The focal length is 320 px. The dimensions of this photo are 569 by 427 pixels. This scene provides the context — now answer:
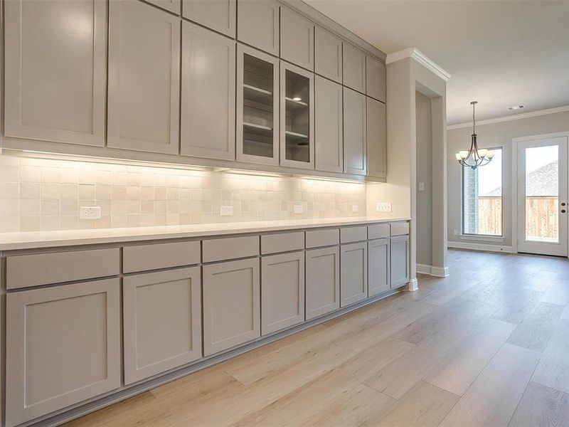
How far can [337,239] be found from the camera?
294 cm

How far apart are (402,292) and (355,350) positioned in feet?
5.93

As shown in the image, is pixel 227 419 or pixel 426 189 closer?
pixel 227 419

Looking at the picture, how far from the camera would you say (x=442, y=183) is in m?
4.58

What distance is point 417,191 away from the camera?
196 inches

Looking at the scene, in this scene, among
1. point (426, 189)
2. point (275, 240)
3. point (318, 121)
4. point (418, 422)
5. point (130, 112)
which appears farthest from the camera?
point (426, 189)

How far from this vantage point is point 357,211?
13.6 ft

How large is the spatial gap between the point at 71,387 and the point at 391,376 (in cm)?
178

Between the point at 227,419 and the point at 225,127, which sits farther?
the point at 225,127

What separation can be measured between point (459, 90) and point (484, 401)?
505cm

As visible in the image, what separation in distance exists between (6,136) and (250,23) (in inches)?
74.6

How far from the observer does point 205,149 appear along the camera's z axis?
2298 millimetres

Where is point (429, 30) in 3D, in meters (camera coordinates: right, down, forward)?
(1.59, -2.01, 3.49)

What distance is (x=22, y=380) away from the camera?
4.59 feet

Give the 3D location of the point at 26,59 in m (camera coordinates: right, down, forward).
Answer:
(-1.32, -0.79, 1.60)

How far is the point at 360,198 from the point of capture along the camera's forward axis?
4.22 m

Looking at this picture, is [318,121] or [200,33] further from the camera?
[318,121]

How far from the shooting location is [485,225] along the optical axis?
719cm

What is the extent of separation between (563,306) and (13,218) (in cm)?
482

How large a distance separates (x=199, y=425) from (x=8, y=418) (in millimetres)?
823

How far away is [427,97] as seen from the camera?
4.75 m

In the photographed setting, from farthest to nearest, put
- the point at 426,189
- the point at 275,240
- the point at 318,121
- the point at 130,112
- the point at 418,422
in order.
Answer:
the point at 426,189 → the point at 318,121 → the point at 275,240 → the point at 130,112 → the point at 418,422

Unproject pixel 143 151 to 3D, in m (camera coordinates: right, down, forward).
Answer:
(-0.90, -0.39, 2.01)
